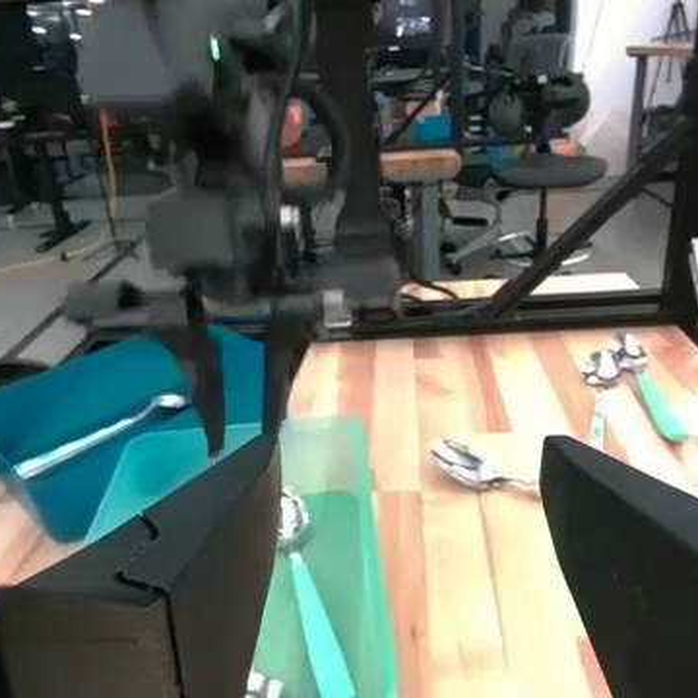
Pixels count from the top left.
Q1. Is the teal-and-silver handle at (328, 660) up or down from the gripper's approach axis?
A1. Down.

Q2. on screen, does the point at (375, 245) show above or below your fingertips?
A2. Above.

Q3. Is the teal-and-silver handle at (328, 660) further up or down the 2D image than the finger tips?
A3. Down.

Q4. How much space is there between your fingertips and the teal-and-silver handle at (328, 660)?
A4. Approx. 32 centimeters.

